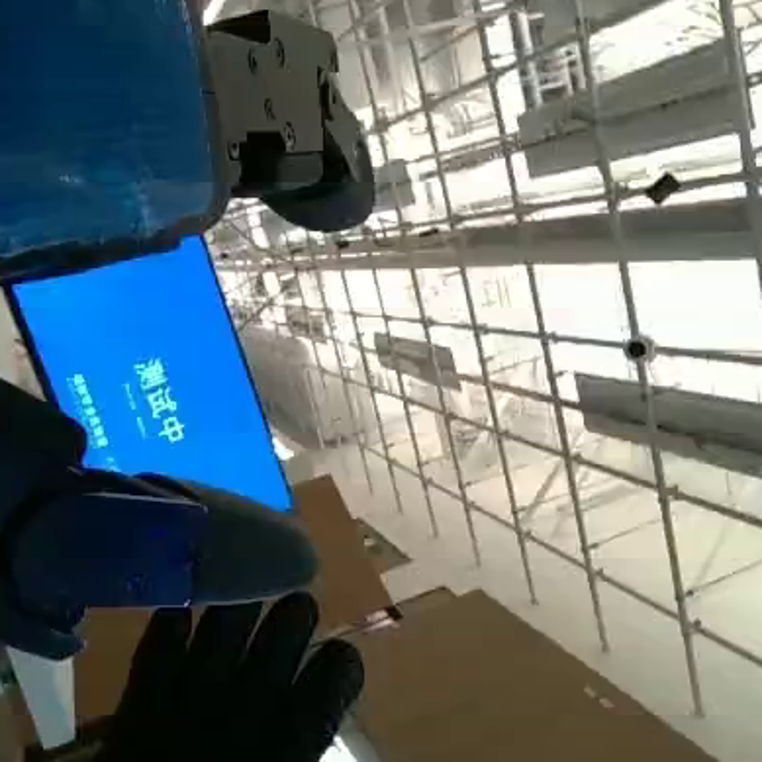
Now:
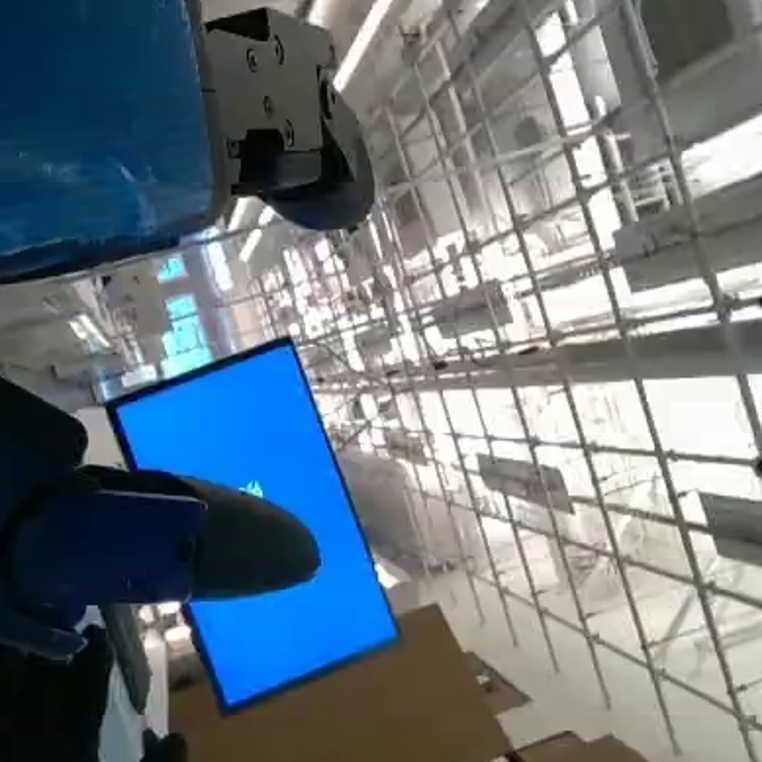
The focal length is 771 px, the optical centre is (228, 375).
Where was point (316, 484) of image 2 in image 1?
[217, 362]
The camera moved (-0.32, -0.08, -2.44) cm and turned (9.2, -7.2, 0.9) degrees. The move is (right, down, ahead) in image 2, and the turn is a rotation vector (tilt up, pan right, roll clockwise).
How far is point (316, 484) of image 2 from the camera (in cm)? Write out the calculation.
Same point in image 1: (217, 362)
Lens distortion: small
Corrected for the turn = (217, 362) rotated by (-9.2, 7.2, -0.9) degrees = (316, 486)
Shift in y = 486 − 484 = 2 px, too small to triangulate
Depth by eye ≈ 138.3 cm
